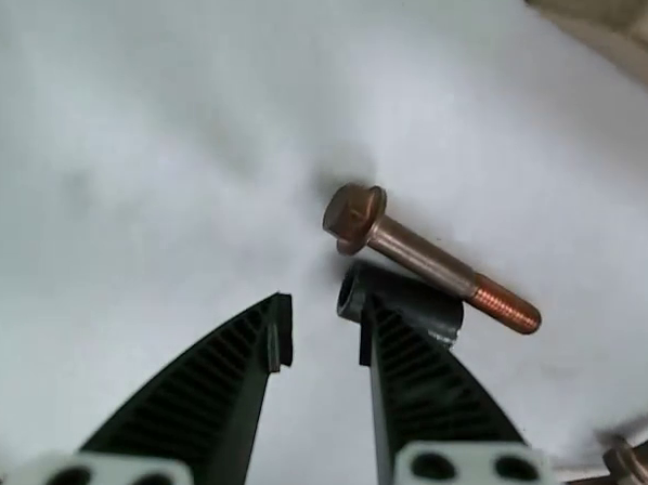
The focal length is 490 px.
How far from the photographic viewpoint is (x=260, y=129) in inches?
5.32

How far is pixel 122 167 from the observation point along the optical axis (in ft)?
0.47

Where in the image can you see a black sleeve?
[402,305]

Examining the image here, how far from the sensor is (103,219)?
153 mm

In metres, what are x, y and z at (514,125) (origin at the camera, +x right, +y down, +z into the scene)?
(0.050, -0.031, 0.130)

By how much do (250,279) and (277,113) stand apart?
5.7 cm

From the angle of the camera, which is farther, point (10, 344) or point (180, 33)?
point (10, 344)

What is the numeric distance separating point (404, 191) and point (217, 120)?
0.185 feet

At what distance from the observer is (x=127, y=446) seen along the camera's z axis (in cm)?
8.1

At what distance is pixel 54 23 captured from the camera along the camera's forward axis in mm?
125

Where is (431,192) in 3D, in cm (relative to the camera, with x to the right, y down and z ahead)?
(3.1, -1.4, 14.1)

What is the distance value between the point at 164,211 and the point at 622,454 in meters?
0.18

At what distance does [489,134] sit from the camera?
131 millimetres

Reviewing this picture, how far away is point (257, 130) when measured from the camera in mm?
135

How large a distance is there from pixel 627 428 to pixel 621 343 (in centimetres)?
4.2

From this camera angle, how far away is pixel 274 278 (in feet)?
0.53

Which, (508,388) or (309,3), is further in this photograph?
(508,388)

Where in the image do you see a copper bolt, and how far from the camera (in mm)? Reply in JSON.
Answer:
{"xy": [424, 260], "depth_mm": 140}
